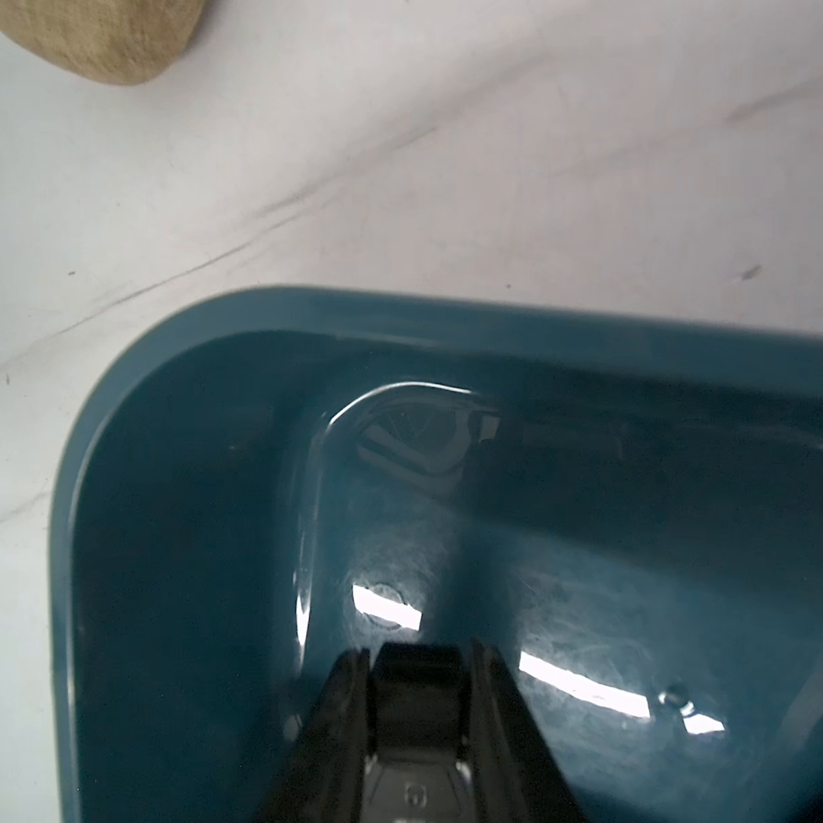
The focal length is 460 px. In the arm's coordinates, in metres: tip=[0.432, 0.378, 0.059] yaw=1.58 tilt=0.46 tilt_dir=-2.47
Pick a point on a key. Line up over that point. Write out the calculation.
Key: at (413, 719)
Where the gripper would land: (426, 674)
Error right in the image ~ 0.000 m
Error up in the image ~ -0.005 m
Image right, in the arm's axes = (cos(yaw), sin(yaw)) = (cos(1.58), sin(1.58)) = (-0.009, 1.000)
Image up, in the arm's axes = (-sin(yaw), cos(yaw)) = (-1.000, -0.009)
Move = error right * image right + error up * image up = 0.000 * (-0.009, 1.000) + (-0.005) * (-1.000, -0.009) = (0.005, 0.000) m
Target = tip + move = (0.432, 0.378) + (0.005, 0.000) = (0.437, 0.378) m
Distance to move = sqrt(0.005**2 + 0.000**2) = 0.005 m
Lined up to begin with (within 0.02 m)? 0.005 < 0.02, so yes
